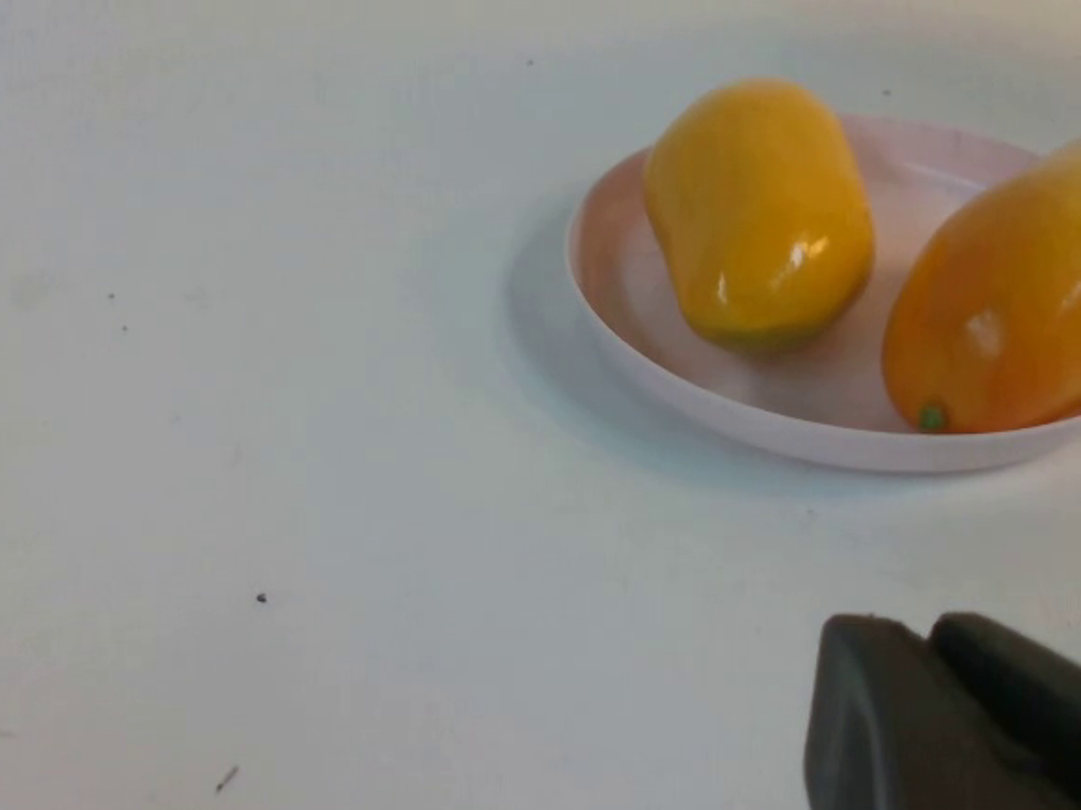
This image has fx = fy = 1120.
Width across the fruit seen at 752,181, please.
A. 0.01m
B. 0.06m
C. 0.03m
B
